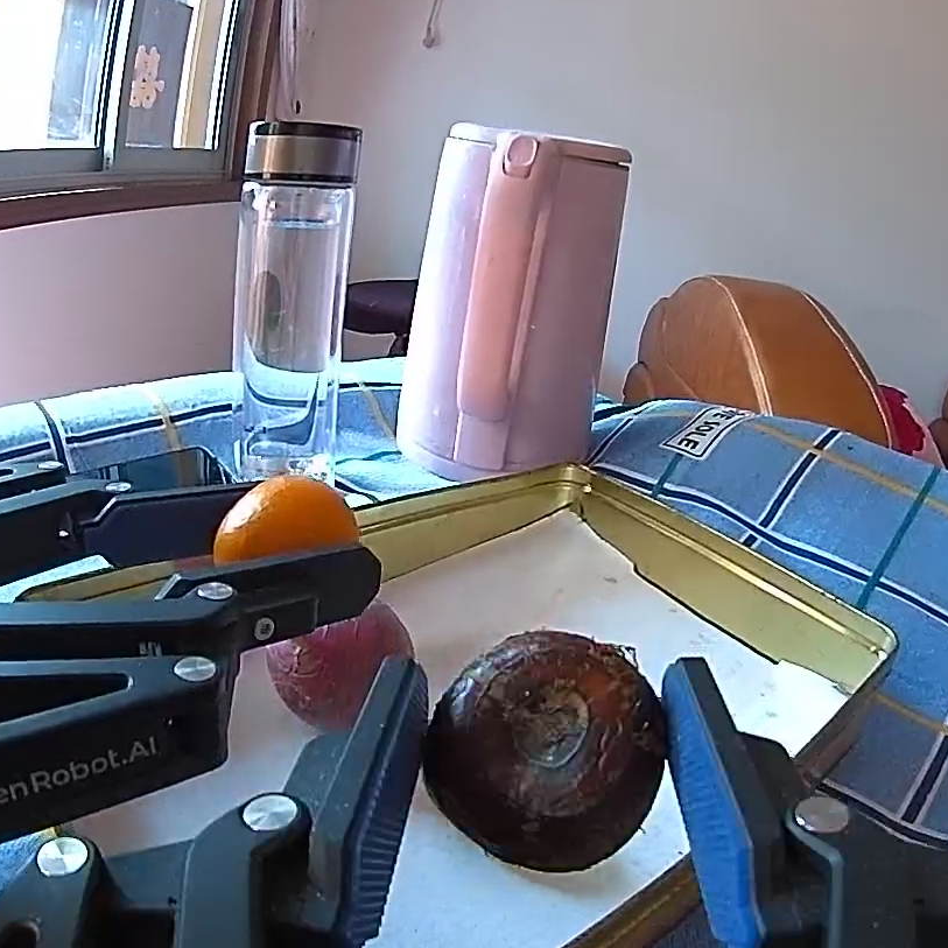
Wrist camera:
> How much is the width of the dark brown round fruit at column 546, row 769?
3.9 cm.
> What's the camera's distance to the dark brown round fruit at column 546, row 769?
10.5 cm.
